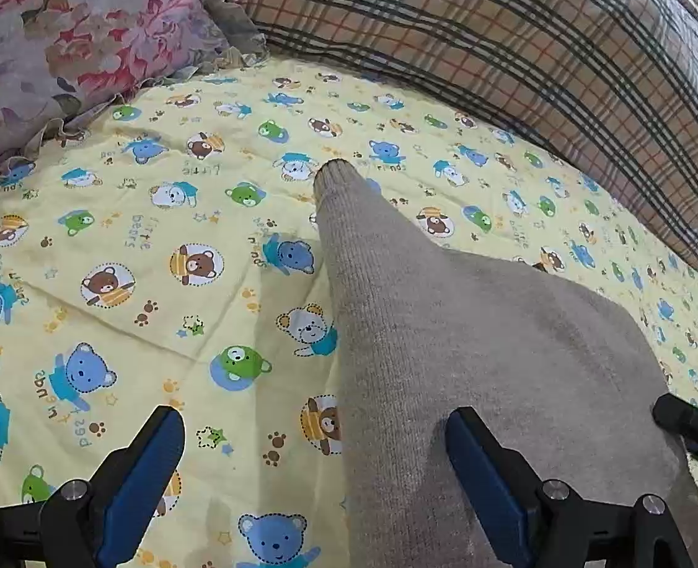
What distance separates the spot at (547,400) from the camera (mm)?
149
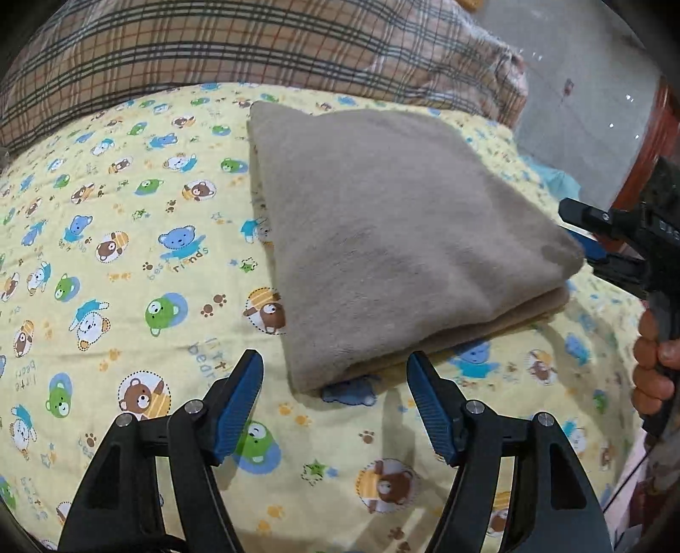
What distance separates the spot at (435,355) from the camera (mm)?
132
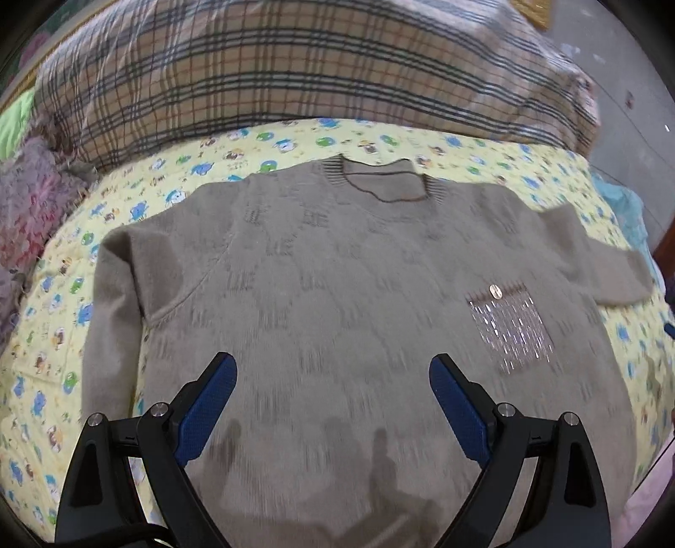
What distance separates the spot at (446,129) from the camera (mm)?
399
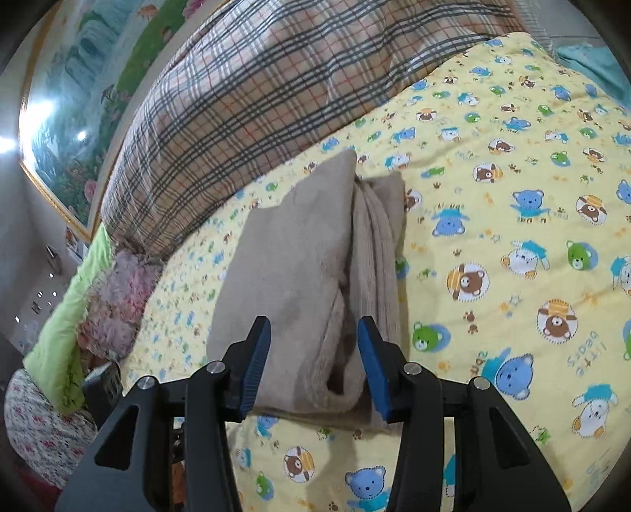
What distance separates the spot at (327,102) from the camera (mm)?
368
